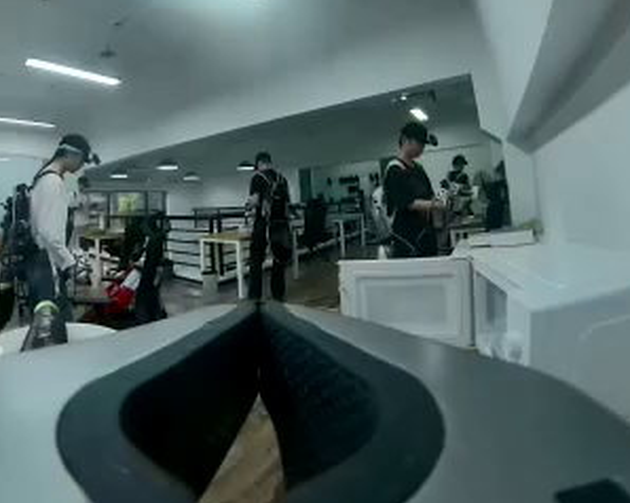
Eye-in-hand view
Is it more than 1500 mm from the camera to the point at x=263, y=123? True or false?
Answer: true
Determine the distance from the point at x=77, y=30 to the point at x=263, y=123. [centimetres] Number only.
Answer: 288.7
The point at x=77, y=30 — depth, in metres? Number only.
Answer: 2.734
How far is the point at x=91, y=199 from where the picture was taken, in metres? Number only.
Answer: 4.394
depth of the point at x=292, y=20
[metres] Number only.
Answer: 3.172
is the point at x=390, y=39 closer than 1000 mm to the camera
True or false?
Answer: false
